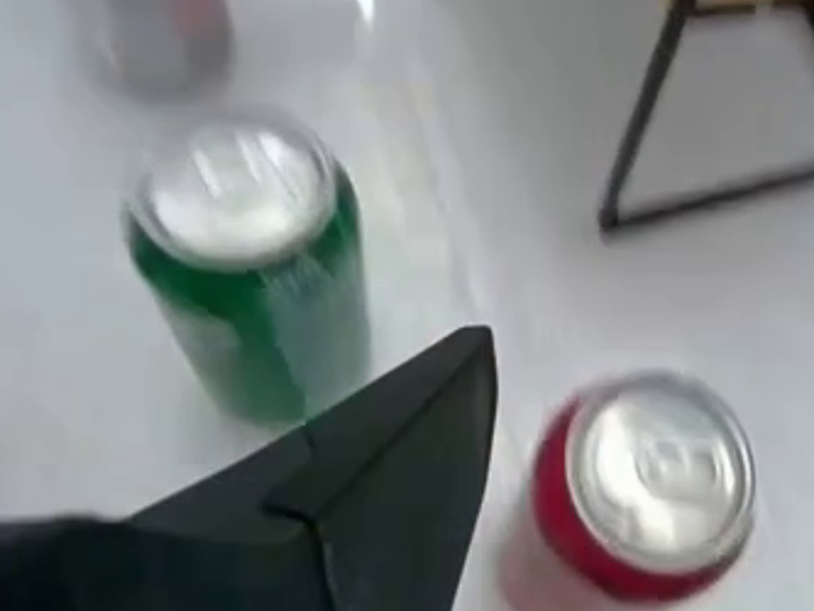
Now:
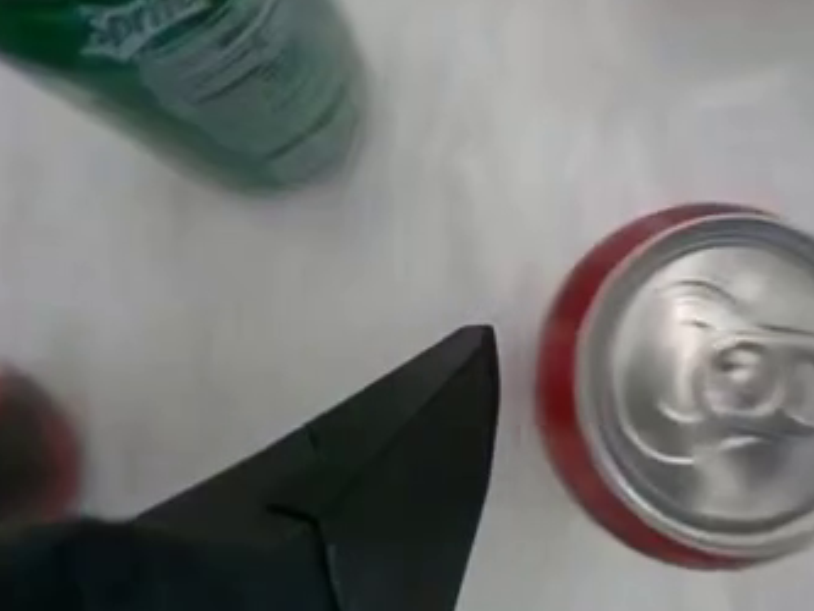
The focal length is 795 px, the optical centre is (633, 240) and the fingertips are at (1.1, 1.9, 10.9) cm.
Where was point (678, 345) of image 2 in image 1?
[623, 447]
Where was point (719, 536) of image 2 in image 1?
[662, 561]
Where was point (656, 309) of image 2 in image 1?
[607, 427]
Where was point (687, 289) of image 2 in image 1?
[624, 415]
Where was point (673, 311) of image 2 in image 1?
[617, 428]
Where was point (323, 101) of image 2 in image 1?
[352, 345]
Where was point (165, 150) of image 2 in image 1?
[229, 387]
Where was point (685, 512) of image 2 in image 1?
[641, 548]
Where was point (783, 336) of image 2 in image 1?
[683, 440]
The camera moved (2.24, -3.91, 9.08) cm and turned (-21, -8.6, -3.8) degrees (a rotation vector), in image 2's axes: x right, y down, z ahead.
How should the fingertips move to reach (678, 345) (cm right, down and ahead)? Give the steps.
Same point in image 1: (623, 447)
Lens distortion: small
Corrected for the turn = (623, 447) rotated by (21, 8.6, 3.8) degrees = (739, 154)
Parallax in y = 154 − 345 = -191 px
Pixels from centre = 154 − 240 = -86 px
Depth = (focal length × move down − pixels from centre × move ahead) / parallax = (795 × (-3.91) − (-86) × 9.08) / (-191) = (-3108.45 − (-780.88)) / (-191) = -2327.57 / (-191) = 12.2 cm
Right of the camera = (x − centre x) × depth / focal length = (678 − 633) × 12.2 / 795 = 0.7 cm
Down from the camera = (y − centre y) × depth / focal length = (345 − 240) × 12.2 / 795 = 1.6 cm
Offset = (right, down, depth) − fingertips = (0.7, 1.6, 12.2) − (1.1, 1.9, 10.9) = (-0.4, -0.3, 1.3) cm
Would the fingertips close on that exact spot? maybe
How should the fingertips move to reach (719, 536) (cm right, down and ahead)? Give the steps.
Same point in image 1: (662, 561)
Lens distortion: small
Corrected for the turn = (662, 561) rotated by (21, 8.6, 3.8) degrees = (767, 261)
Parallax in y = 261 − 536 = -275 px
Pixels from centre = 261 − 240 = 21 px
Depth = (focal length × move down − pixels from centre × move ahead) / parallax = (795 × (-3.91) − 21 × 9.08) / (-275) = (-3108.45 − 190.68) / (-275) = -3299.13 / (-275) = 12.0 cm
Right of the camera = (x − centre x) × depth / focal length = (719 − 633) × 12.0 / 795 = 1.3 cm
Down from the camera = (y − centre y) × depth / focal length = (536 − 240) × 12.0 / 795 = 4.5 cm
Offset = (right, down, depth) − fingertips = (1.3, 4.5, 12.0) − (1.1, 1.9, 10.9) = (0.2, 2.6, 1.1) cm
Would the fingertips close on that exact spot? no
